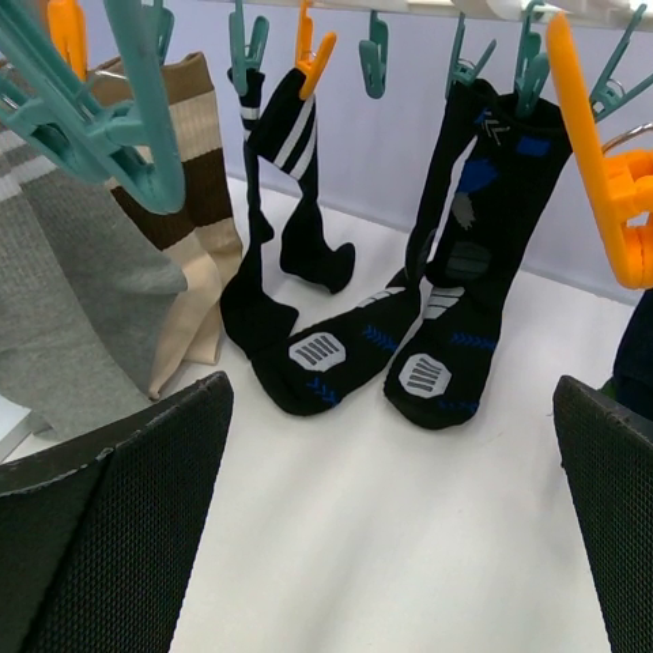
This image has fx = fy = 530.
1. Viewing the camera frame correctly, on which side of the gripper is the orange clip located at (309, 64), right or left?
left
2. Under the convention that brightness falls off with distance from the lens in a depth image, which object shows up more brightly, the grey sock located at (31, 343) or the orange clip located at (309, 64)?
the grey sock
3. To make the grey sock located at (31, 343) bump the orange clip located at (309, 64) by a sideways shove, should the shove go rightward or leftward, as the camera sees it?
rightward
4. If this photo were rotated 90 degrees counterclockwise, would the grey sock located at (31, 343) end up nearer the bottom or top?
bottom
